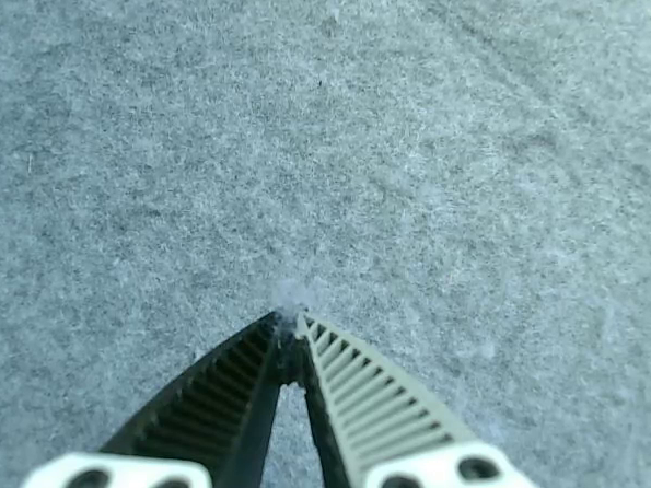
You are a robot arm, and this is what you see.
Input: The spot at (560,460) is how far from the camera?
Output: roughly 16.1 cm
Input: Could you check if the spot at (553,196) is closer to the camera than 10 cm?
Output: nope
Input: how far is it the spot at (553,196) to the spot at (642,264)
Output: roughly 3.8 cm
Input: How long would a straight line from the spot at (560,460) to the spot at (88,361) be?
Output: roughly 16.1 cm
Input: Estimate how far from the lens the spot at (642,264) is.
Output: roughly 17.3 cm
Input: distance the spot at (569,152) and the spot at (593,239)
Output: roughly 3.2 cm
